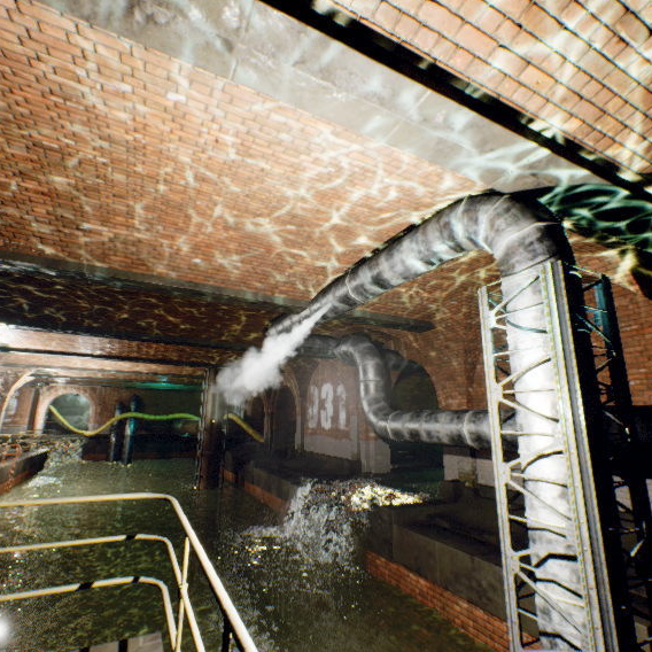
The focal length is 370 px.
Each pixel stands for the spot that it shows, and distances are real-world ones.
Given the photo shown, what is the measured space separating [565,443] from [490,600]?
14.3 ft

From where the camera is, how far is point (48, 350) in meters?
13.4

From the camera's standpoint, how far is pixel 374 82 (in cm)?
251

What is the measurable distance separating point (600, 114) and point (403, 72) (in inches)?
70.7

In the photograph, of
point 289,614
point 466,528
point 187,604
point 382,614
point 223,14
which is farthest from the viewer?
point 289,614

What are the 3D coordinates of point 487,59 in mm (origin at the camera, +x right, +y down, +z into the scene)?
(1101, -1823, 2567)

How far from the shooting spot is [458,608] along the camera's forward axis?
6.04 m

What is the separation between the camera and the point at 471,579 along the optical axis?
5.84 meters

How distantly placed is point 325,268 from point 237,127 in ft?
11.1

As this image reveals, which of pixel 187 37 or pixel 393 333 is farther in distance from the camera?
pixel 393 333

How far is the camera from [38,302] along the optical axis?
28.2ft

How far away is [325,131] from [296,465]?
14.7 m

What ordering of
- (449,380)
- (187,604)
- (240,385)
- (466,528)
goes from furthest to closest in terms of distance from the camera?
(240,385)
(449,380)
(466,528)
(187,604)

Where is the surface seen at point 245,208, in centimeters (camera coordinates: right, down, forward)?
(-107, -155, 485)

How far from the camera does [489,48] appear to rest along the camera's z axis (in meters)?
2.51

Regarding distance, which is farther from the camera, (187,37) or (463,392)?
(463,392)

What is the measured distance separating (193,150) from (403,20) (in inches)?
92.1

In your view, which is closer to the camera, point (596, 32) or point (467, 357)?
point (596, 32)

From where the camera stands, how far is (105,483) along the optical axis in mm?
26960

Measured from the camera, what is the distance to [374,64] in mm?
2393

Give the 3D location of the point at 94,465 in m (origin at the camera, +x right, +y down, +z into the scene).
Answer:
(-17.72, 10.69, 27.56)

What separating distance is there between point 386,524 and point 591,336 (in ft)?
18.0

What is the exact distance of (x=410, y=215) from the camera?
487 cm
